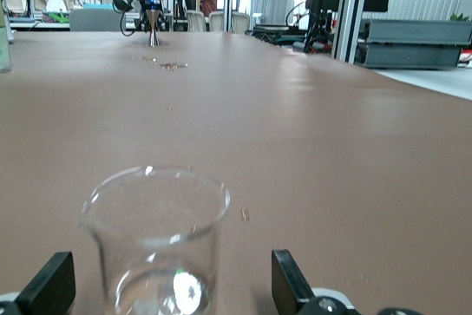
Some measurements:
Distance from the fingertips to the cup near (153, 218): 4.8 cm.
